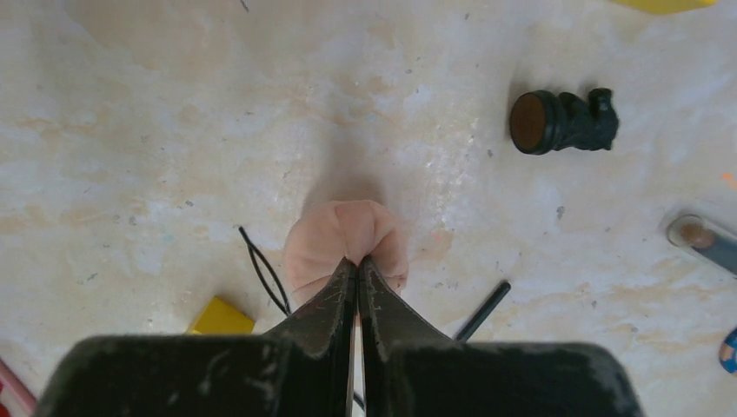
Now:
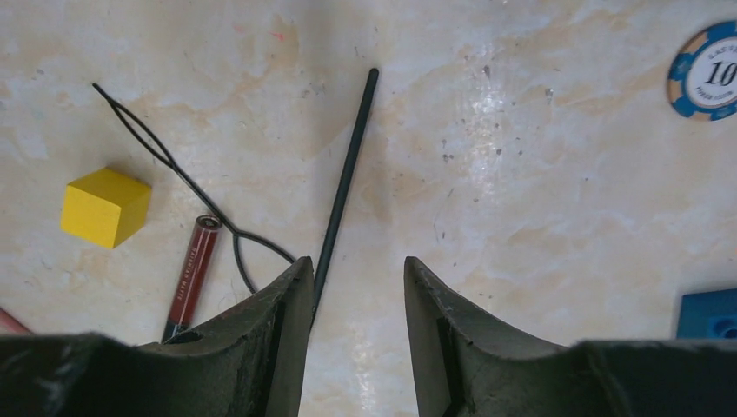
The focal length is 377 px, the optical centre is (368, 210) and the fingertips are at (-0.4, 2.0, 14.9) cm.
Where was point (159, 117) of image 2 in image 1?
[290, 269]
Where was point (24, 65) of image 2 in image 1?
[176, 194]
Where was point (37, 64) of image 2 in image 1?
[190, 197]
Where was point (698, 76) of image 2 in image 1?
out of view
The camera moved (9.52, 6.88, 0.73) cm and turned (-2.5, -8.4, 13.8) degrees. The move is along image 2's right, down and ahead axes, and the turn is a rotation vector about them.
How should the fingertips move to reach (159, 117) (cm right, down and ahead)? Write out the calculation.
Same point in image 1: (290, 269)
Lens distortion: small
Without the rotation = (290, 269) rotated by (2.5, 8.4, -13.8) degrees = (360, 261)
Disparity in x = 360 − 159 = 201 px
Pixels from centre = 360 − 368 = -8 px
Depth = (focal length × move right − pixels from centre × move ahead) ÷ disparity = (377 × 9.52 − (-8) × 0.73) ÷ 201 = (3589.04 − (-5.84)) ÷ 201 = 3594.88 ÷ 201 = 17.9 cm
Right of the camera = (x − centre x) × depth ÷ focal length = (159 − 368) × 17.9 ÷ 377 = -9.9 cm
Down from the camera = (y − centre y) × depth ÷ focal length = (117 − 210) × 17.9 ÷ 377 = -4.4 cm
From the fingertips = (right, down, depth) − fingertips = (-9.9, -4.4, 17.9) − (-0.4, 2.0, 14.9) = (-9.5, -6.4, 3.0) cm
Between the fingers? no
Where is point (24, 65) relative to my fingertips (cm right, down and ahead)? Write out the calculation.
Same point in image 1: (176, 194)
Lens distortion: small
Without the rotation = (176, 194) rotated by (2.5, 8.4, -13.8) degrees = (240, 216)
Disparity in x = 240 − 24 = 216 px
Pixels from centre = 240 − 368 = -128 px
Depth = (focal length × move right − pixels from centre × move ahead) ÷ disparity = (377 × 9.52 − (-128) × 0.73) ÷ 216 = (3589.04 − (-93.44)) ÷ 216 = 3682.48 ÷ 216 = 17.0 cm
Right of the camera ≈ -15.7 cm
Down from the camera ≈ -6.6 cm
From the fingertips = (right, down, depth) − fingertips = (-15.7, -6.6, 17.0) − (-0.4, 2.0, 14.9) = (-15.3, -8.6, 2.1) cm
Between the fingers? no
